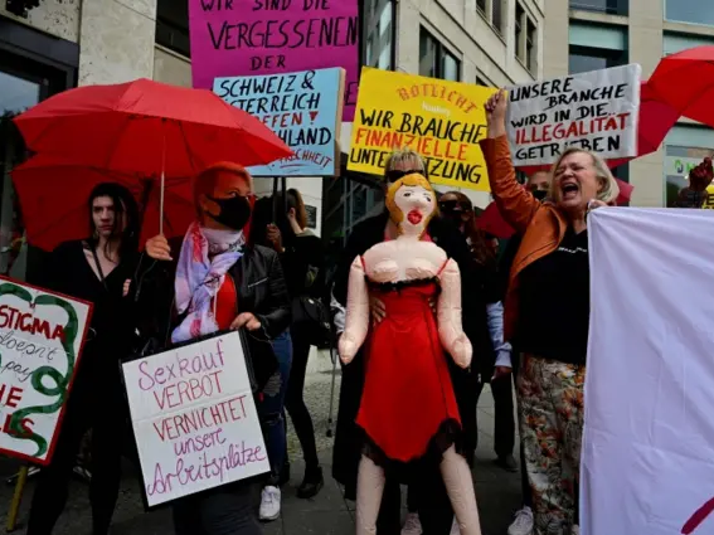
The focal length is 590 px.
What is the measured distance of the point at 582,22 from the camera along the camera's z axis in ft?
79.4

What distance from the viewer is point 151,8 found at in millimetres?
6789

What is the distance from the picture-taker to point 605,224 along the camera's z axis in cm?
226

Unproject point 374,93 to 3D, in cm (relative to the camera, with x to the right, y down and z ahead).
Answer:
(16, -160, 540)

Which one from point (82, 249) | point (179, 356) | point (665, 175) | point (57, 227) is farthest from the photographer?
point (665, 175)

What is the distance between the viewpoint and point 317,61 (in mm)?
4780

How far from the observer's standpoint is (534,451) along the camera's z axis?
249cm

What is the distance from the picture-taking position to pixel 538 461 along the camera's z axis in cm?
247

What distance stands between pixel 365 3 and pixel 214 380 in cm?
1061

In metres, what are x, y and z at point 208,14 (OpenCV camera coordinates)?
(-1.23, -2.10, 4.84)

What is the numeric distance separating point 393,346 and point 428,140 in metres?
3.44

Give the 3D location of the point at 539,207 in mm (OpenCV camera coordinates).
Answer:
(868, -287, 2784)

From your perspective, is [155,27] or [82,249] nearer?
[82,249]

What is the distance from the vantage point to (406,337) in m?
2.50

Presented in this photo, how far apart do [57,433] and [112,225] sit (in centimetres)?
105

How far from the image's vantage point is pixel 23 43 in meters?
5.43

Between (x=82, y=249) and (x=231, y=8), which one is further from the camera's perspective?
(x=231, y=8)

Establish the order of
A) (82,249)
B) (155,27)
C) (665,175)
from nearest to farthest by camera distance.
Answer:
(82,249) < (155,27) < (665,175)

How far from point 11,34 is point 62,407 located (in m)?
4.09

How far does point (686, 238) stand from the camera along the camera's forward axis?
2.16 meters

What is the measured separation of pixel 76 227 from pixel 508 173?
2647 mm

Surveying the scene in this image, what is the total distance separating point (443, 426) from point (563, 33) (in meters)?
24.1
